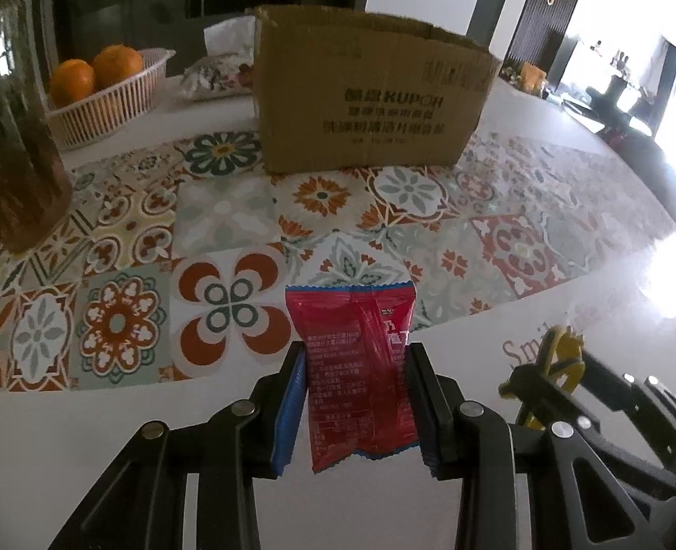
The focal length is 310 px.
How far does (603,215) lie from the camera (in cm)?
36.6

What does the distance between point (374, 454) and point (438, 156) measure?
12.74 inches

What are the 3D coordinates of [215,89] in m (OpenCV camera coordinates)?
(-0.185, -0.271, 0.376)

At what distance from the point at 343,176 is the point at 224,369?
21.8 centimetres

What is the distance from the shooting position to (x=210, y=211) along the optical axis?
0.853 ft

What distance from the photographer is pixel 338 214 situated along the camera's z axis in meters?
0.273

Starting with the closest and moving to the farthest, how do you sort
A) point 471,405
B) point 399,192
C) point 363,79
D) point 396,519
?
1. point 471,405
2. point 396,519
3. point 363,79
4. point 399,192

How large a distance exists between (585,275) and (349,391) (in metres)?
0.329

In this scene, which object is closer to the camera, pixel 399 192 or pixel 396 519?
pixel 396 519

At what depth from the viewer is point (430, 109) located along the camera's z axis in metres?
0.270

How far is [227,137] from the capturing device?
333mm

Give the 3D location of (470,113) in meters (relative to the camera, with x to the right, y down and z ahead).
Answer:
(0.142, -0.175, 0.283)

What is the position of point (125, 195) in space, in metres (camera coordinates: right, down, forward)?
(-0.223, -0.081, 0.262)

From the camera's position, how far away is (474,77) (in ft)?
0.792

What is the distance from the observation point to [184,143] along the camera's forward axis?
319 millimetres

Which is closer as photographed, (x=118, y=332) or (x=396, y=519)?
(x=396, y=519)

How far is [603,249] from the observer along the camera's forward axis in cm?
31.2

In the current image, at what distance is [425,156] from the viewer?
327mm

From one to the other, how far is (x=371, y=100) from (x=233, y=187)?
15.3cm

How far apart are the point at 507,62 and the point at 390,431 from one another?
3.184 meters

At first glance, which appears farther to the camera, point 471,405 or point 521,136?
point 521,136

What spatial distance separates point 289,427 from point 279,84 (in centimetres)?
24.0

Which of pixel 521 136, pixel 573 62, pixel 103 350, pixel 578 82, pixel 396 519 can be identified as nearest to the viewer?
pixel 396 519
